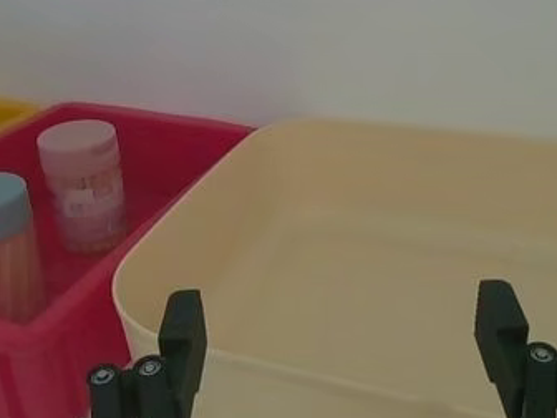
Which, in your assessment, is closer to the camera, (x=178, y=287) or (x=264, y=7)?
(x=178, y=287)

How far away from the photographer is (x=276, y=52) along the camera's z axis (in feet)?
1.495

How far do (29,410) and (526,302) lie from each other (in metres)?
0.279

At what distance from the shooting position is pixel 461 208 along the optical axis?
1.475ft

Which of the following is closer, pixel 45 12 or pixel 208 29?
pixel 208 29

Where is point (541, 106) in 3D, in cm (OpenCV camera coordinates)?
(17.2, -6.7, 41.3)

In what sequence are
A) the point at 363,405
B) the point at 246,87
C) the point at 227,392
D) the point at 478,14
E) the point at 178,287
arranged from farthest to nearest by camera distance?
the point at 246,87, the point at 478,14, the point at 178,287, the point at 227,392, the point at 363,405

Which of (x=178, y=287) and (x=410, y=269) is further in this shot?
(x=410, y=269)

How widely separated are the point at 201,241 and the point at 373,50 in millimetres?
174

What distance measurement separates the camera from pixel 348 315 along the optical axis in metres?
0.389

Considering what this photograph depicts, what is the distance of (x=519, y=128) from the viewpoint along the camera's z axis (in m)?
0.425

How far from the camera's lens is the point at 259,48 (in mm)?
458

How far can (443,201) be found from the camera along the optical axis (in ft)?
1.483

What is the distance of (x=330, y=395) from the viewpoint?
0.747ft

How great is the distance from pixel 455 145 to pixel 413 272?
0.297 ft

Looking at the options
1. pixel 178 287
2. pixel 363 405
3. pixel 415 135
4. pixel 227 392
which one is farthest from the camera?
pixel 415 135

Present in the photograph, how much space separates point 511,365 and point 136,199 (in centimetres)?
39.6

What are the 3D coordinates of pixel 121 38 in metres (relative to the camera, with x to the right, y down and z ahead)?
(-0.118, -0.129, 0.490)

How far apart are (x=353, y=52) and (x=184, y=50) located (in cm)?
12.7

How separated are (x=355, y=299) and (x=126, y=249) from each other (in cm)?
14.7

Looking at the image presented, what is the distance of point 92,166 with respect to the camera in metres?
0.418

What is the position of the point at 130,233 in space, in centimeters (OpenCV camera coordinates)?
(-10.4, 1.6, 46.9)

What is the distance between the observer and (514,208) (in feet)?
1.432
